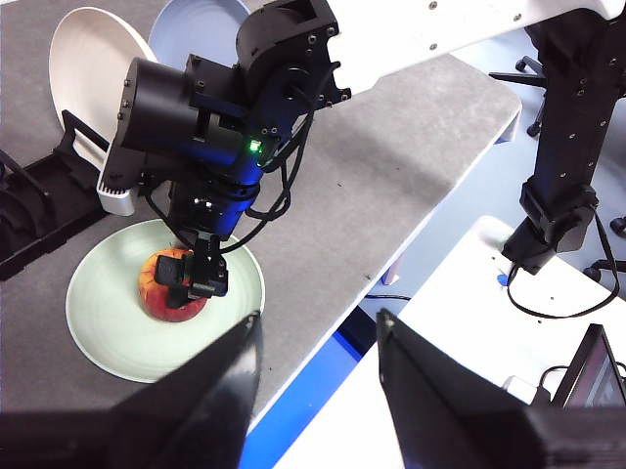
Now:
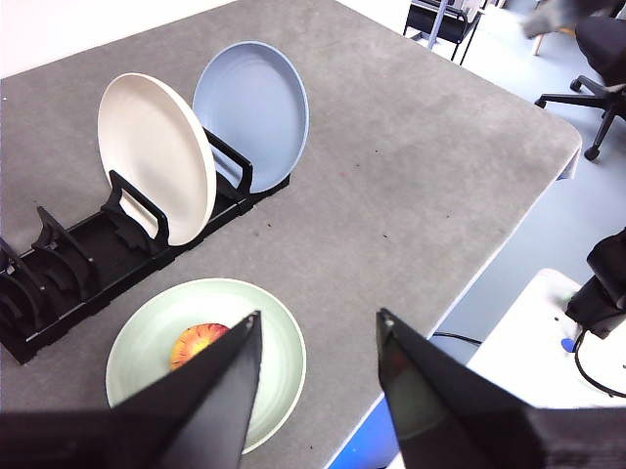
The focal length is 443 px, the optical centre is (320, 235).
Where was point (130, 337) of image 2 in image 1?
[89, 273]
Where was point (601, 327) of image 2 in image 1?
[532, 264]
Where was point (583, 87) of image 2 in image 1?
[527, 67]
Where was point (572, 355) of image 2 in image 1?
[505, 288]
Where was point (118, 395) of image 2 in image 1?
[80, 325]
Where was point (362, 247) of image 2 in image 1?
[317, 194]
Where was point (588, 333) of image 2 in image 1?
[520, 270]
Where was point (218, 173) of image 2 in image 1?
hidden
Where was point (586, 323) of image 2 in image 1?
[519, 261]
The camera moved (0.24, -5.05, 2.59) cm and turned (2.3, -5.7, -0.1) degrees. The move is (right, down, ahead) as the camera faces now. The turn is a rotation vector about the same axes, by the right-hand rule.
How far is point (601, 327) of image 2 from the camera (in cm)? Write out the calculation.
Match in image 1: (532, 264)
Lens distortion: small
With the camera's turn undone = (532, 264) rotated by (-2.3, 5.7, 0.1) degrees = (590, 284)
Shift in y = 284 - 327 = -43 px
Pixels from centre = 284 - 235 = 49 px
Depth = (focal length * move down - pixels from centre * move ahead) / shift = (443 * (-5.05) - 49 * 2.59) / (-43) = (-2237.15 - 126.91) / (-43) = -2364.06 / (-43) = 55.0 cm
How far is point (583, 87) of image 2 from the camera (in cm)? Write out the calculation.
Match in image 1: (527, 67)
Lens distortion: small
With the camera's turn undone = (527, 67) rotated by (-2.3, 5.7, 0.1) degrees = (580, 79)
Shift in y = 79 - 87 = -8 px, too small to triangulate
Estimated depth: about 245.9 cm
